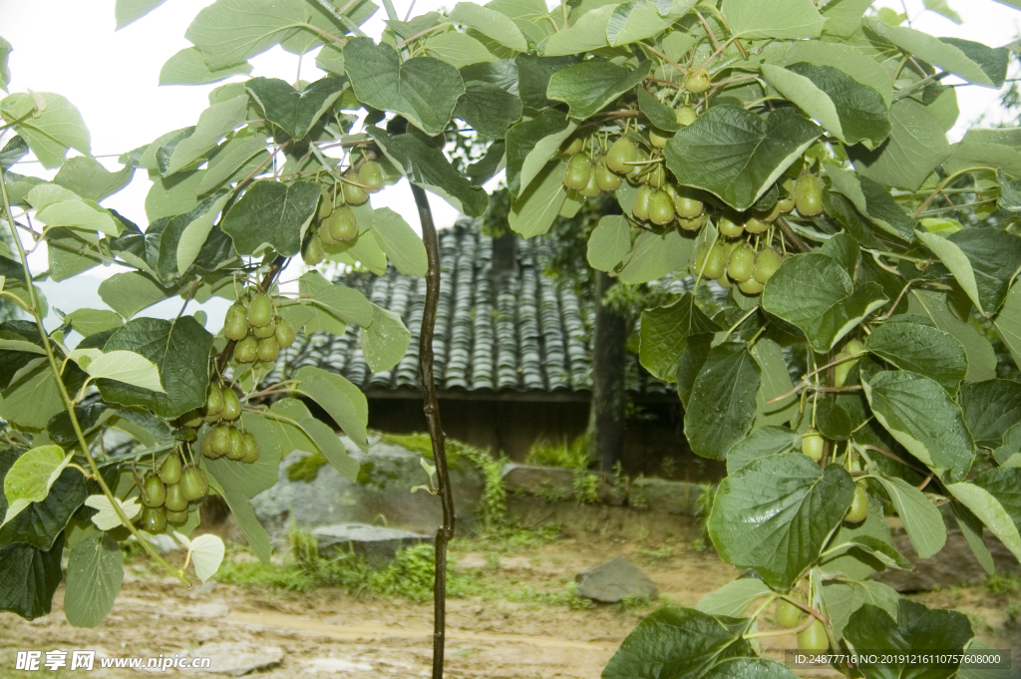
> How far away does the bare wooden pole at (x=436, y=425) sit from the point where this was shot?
Approx. 5.4 ft
